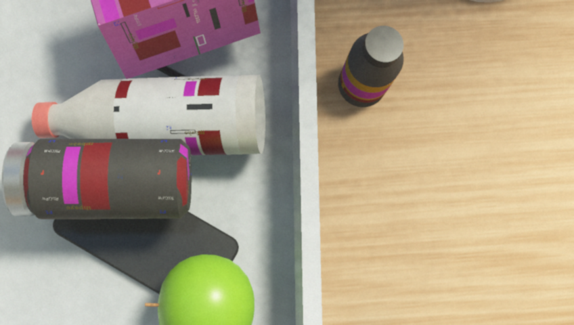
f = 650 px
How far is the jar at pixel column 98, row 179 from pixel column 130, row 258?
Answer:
104 mm or so.
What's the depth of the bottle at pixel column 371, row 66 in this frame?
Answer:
I'd say 518 mm.
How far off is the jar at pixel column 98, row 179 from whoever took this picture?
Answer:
It's 466 mm away.
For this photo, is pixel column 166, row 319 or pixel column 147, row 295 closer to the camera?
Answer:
Pixel column 166, row 319 sits closer.
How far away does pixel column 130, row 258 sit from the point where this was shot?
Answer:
Maybe 544 mm.
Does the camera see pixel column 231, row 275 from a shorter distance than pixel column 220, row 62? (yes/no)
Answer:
Yes
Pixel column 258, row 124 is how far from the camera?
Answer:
Estimated at 517 mm.
